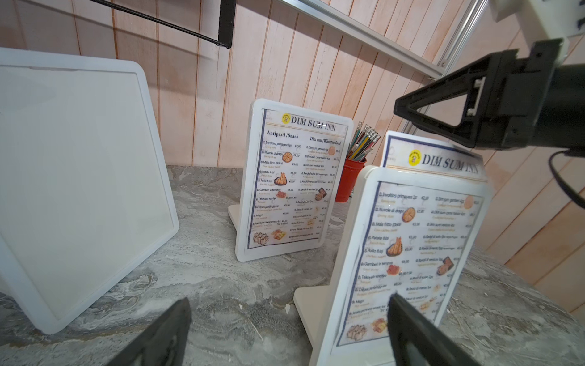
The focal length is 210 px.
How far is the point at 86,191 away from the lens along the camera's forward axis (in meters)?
0.194

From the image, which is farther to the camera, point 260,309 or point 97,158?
point 260,309

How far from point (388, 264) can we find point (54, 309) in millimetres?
307

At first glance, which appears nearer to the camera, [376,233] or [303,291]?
[376,233]

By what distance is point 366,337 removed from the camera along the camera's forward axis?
0.210m

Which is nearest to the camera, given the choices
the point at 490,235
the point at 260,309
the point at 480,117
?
the point at 480,117

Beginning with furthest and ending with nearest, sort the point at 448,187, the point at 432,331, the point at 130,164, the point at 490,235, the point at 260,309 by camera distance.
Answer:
the point at 490,235 > the point at 260,309 > the point at 130,164 > the point at 448,187 > the point at 432,331

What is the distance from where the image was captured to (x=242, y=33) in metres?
0.444

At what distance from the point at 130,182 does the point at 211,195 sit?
0.611 ft

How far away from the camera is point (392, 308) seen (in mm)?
89

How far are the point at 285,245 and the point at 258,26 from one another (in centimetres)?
43.4

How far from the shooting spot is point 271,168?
0.272m

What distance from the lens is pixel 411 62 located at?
651mm

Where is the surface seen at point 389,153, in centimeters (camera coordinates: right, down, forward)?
(7.7, -2.2, 16.8)

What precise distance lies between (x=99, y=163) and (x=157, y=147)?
0.073m

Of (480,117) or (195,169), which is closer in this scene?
(480,117)

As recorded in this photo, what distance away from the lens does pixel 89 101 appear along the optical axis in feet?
0.617

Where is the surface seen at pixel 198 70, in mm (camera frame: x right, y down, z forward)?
(-197, -220, 434)

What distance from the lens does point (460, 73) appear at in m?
0.174

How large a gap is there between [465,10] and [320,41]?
519 mm

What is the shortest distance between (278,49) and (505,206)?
0.745m

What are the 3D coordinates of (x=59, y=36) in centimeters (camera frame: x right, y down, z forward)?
(-37.5, -22.1, 33.0)

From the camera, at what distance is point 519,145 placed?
146 millimetres
